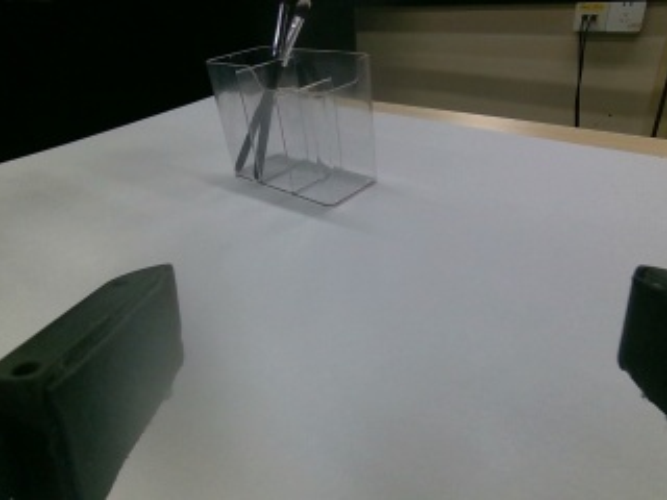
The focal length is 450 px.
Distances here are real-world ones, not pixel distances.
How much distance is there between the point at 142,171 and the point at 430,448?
1.302ft

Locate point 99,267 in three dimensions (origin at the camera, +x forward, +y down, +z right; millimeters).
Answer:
(315, 12, -159)

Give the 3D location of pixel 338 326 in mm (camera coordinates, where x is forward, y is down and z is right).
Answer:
(236, 39, 3)

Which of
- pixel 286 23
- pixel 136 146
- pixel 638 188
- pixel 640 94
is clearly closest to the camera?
pixel 638 188

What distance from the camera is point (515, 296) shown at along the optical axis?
23.6 cm

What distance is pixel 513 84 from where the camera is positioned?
1.417 meters

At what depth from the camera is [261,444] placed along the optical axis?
0.183 meters

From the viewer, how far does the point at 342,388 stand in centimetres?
20.1

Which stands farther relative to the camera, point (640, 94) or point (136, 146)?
point (640, 94)

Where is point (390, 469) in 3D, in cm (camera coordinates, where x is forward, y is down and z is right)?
(16.6, 8.1, 2.1)

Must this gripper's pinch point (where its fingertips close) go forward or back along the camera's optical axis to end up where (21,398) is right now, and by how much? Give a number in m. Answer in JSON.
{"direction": "back", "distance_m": 0.056}

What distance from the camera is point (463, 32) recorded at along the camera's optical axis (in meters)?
1.440

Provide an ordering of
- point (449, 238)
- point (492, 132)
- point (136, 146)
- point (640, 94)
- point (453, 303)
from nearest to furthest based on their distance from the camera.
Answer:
point (453, 303) < point (449, 238) < point (492, 132) < point (136, 146) < point (640, 94)

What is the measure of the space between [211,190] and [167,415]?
23.6cm

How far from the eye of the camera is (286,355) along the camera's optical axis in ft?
0.731

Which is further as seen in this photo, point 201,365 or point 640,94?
point 640,94

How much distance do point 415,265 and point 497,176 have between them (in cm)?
13.7

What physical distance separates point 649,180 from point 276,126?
0.920ft

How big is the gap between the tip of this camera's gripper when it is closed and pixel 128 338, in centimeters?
6.2

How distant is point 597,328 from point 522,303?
0.120 feet

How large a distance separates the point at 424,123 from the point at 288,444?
384mm

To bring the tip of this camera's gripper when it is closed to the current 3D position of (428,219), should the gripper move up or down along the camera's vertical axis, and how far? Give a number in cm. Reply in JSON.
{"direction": "up", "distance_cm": 2.7}

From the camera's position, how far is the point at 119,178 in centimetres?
45.1

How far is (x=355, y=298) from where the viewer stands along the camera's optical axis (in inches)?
9.93

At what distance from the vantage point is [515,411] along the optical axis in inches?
7.02

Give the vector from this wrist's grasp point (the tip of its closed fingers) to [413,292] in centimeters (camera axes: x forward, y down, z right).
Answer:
(13.8, 1.7, 3.0)
